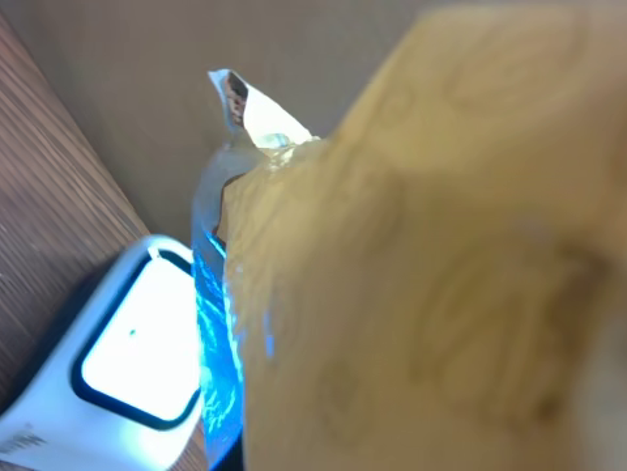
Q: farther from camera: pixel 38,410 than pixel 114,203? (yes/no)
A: No
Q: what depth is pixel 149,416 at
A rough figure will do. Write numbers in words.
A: Twenty-two centimetres
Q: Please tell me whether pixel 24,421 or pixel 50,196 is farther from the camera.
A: Pixel 50,196
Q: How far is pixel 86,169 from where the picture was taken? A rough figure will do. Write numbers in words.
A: Thirty-two centimetres
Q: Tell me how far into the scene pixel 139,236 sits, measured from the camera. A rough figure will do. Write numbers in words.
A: Thirty-four centimetres
